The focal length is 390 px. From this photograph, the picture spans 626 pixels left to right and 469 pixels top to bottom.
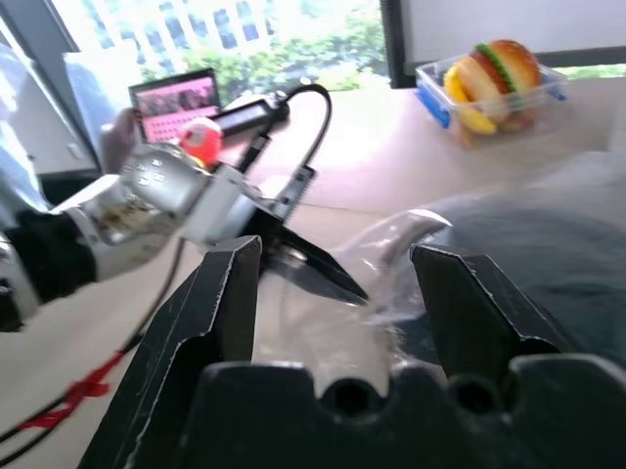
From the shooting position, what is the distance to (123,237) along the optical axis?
0.28 meters

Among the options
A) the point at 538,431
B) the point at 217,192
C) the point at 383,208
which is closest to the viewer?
the point at 538,431

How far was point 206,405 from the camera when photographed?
55 millimetres

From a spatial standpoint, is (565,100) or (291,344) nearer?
(291,344)

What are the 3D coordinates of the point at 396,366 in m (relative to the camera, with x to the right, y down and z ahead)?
(0.057, 0.086, 0.246)

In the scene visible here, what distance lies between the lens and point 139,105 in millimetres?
901

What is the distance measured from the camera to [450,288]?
0.09 meters

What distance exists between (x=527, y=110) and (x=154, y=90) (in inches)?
29.96

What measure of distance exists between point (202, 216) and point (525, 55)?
42.9 centimetres

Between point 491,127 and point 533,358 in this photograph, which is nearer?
point 533,358

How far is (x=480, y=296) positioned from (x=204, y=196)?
0.22 meters

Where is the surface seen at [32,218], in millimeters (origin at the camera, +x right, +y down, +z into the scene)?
(-195, -11, 272)

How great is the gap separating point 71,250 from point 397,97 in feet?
1.90

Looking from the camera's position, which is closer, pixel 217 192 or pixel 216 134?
pixel 217 192

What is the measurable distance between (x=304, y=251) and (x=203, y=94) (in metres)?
0.68

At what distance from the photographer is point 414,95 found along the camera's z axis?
0.66m

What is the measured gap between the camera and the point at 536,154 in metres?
0.41

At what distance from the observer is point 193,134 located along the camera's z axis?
2.101ft

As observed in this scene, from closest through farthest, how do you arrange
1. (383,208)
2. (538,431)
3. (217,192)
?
(538,431), (217,192), (383,208)

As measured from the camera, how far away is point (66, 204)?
295 millimetres

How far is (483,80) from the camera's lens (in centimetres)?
45.6

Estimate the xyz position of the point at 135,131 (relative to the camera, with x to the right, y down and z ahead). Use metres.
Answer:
(-0.418, -0.249, 0.937)

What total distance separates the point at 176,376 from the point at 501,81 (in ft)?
1.66
